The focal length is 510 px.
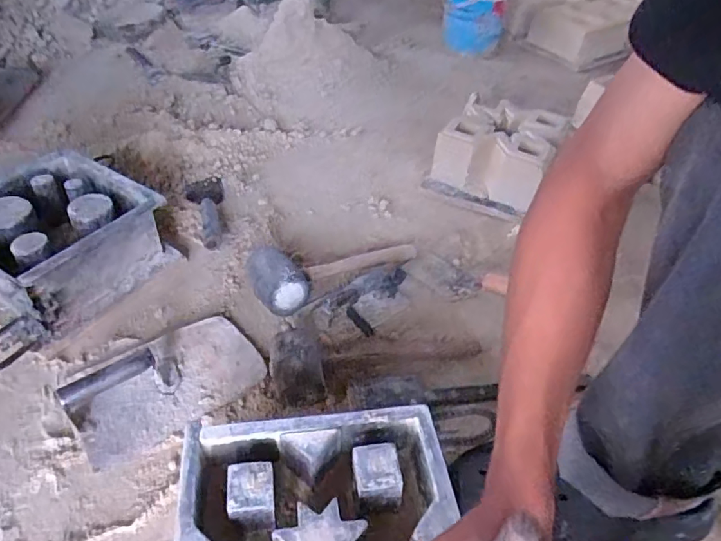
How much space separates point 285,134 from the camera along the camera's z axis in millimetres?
1114

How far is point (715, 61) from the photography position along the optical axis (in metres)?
0.26

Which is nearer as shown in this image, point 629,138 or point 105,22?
point 629,138

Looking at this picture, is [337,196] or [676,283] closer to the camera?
[676,283]

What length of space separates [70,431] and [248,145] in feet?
2.19

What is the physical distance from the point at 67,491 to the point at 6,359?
178 mm

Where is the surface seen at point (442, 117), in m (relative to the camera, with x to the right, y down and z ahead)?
(0.199, -0.377, 1.267)

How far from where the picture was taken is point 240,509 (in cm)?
40.8

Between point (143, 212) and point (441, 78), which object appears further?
point (441, 78)

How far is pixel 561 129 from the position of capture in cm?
100.4

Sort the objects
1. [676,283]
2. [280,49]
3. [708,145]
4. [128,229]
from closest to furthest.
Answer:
1. [708,145]
2. [676,283]
3. [128,229]
4. [280,49]

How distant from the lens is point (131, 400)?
0.60 m

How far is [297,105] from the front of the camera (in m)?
1.25

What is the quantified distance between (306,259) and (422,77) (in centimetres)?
80.8

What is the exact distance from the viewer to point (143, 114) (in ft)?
3.61

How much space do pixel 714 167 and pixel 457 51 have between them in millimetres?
1384

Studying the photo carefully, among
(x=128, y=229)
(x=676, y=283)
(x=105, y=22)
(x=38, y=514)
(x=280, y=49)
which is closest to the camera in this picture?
(x=676, y=283)

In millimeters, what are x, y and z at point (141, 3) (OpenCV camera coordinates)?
(-699, -851, 1572)

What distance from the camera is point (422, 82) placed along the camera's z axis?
1385 millimetres

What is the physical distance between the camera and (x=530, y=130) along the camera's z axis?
1005mm

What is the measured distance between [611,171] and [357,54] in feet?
3.80

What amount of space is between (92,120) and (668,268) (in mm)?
1156

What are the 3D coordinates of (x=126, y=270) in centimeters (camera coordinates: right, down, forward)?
(-34.3, 0.0, 71.9)
